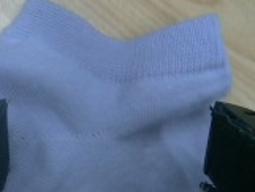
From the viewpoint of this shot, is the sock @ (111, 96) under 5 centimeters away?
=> No.
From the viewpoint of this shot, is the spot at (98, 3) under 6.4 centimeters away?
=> No.
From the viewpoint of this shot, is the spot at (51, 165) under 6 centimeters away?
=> No.
